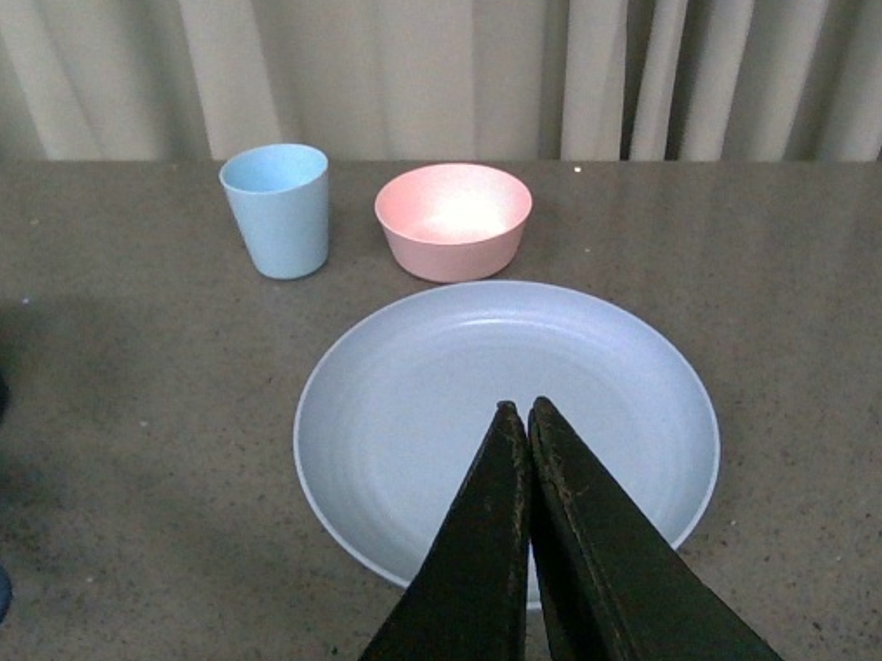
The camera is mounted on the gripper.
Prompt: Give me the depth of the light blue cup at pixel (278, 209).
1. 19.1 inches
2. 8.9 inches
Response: 1

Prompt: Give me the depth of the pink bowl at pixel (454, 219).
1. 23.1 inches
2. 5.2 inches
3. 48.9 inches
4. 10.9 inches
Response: 1

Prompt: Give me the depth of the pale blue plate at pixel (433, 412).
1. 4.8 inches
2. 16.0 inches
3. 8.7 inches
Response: 2

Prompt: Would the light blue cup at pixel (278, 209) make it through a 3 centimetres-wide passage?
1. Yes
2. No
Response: 2

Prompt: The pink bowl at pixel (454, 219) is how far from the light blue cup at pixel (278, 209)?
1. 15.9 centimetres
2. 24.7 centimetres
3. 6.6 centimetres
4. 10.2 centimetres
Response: 1

